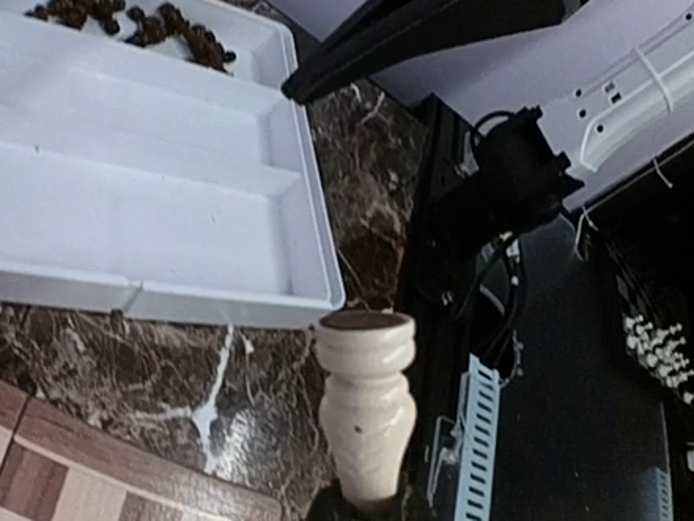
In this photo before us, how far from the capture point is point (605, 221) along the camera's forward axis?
2.379 feet

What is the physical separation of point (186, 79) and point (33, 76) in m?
0.114

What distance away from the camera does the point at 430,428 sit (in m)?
0.393

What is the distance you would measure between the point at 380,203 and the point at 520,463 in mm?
263

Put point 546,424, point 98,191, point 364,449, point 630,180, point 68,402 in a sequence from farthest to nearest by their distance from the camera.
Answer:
1. point 630,180
2. point 546,424
3. point 98,191
4. point 68,402
5. point 364,449

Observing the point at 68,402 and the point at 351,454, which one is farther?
the point at 68,402

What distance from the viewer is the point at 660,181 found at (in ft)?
2.094

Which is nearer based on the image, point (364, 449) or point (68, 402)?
point (364, 449)

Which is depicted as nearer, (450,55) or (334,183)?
(334,183)

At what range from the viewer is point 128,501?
0.224m

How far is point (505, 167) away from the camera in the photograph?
1.376 feet

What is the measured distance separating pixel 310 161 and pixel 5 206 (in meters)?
0.216

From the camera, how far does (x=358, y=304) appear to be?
0.410 meters

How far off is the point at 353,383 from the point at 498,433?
39.2cm

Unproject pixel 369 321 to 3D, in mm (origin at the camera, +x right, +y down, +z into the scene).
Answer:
(4, 10, 87)

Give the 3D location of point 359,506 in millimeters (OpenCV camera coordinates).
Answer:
(2, 42, 85)

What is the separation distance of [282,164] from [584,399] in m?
0.408

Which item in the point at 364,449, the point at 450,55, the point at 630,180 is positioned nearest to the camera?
the point at 364,449

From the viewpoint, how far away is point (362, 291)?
41.9 centimetres

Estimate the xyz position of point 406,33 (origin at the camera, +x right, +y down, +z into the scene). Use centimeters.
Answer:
(1.5, -5.6, 12.6)

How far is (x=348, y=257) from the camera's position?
0.427 meters

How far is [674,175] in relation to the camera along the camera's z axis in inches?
24.63

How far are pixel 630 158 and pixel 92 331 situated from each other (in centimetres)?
67.1
